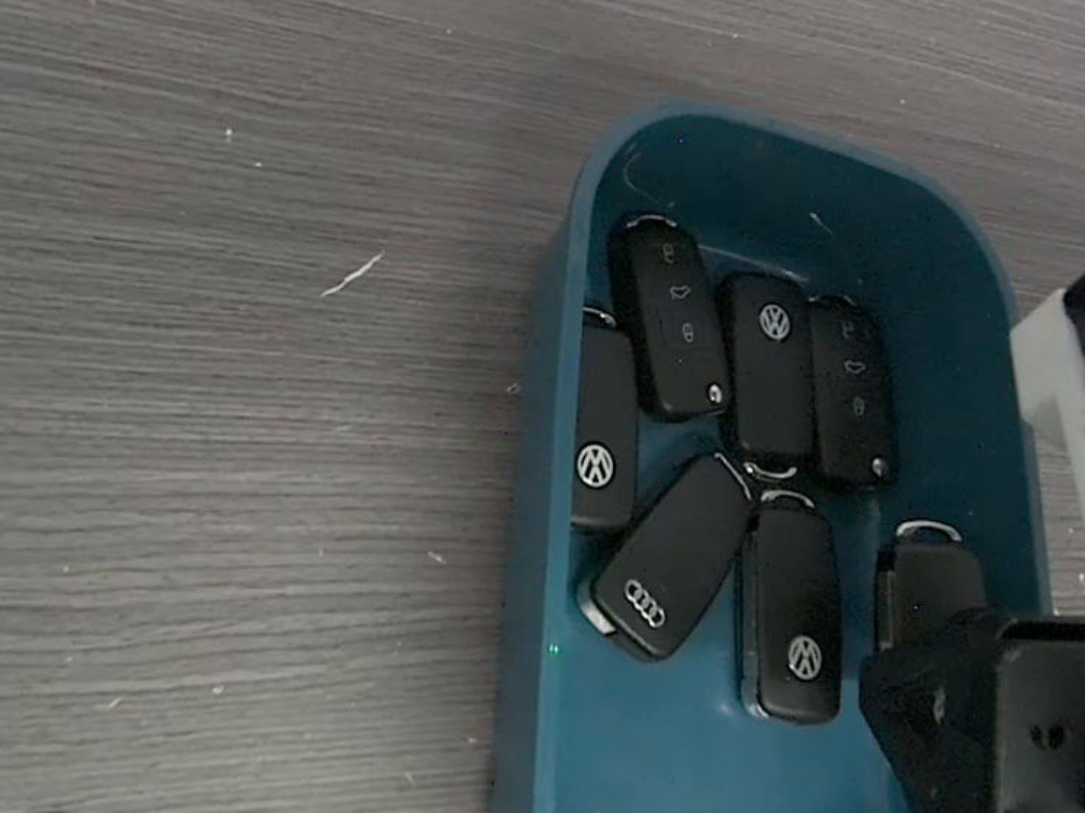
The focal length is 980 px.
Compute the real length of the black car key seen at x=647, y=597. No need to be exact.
7 centimetres
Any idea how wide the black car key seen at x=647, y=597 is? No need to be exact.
3 centimetres
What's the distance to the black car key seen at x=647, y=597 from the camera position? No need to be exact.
29 centimetres
